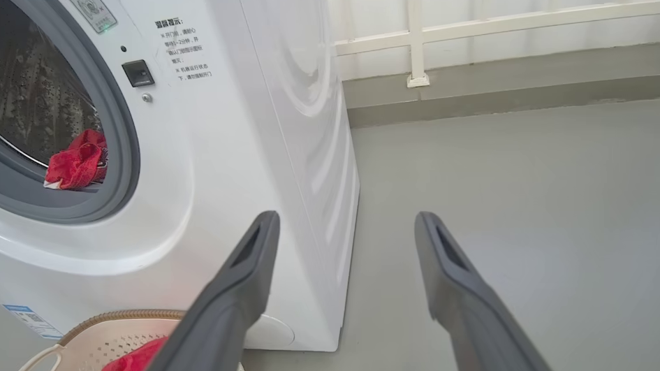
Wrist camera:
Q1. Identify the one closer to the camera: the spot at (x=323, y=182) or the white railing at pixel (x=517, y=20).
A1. the spot at (x=323, y=182)

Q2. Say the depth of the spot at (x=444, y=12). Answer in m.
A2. 1.168 m

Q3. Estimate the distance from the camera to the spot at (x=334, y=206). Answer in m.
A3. 0.583 m

